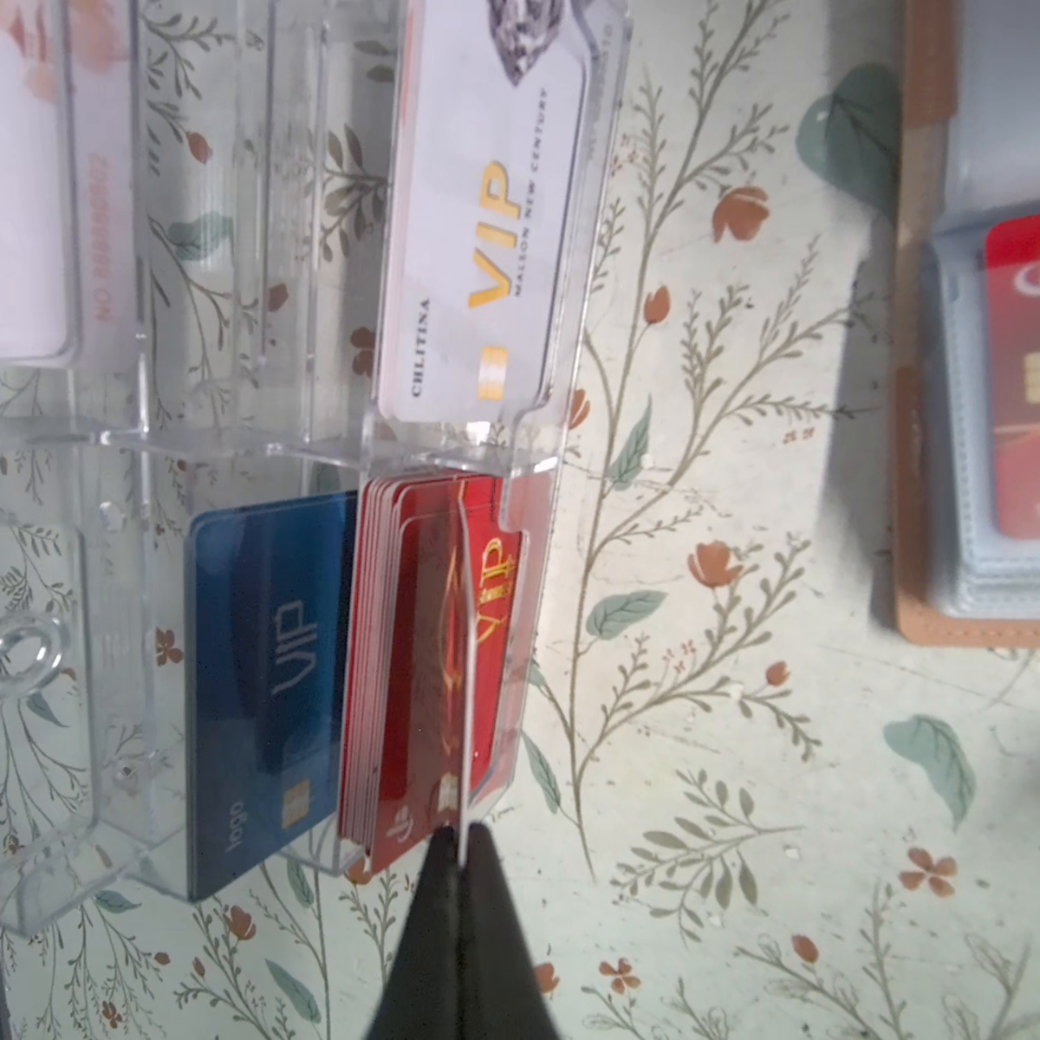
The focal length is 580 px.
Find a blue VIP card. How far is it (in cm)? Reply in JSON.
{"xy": [273, 554], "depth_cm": 12.7}
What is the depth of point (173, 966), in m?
0.273
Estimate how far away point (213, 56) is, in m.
0.173
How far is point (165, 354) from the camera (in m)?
0.202
